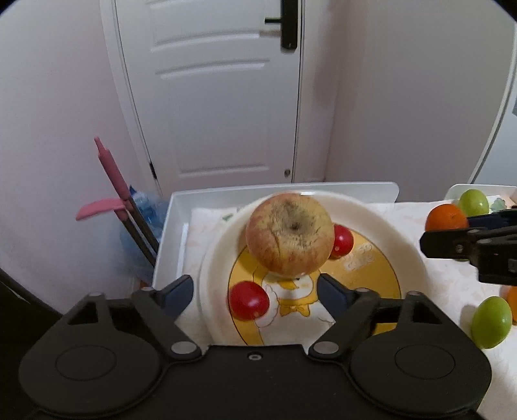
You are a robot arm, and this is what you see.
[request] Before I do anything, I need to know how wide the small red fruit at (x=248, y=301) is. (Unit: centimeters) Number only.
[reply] 3.1
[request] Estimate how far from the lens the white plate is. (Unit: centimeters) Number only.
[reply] 24.7
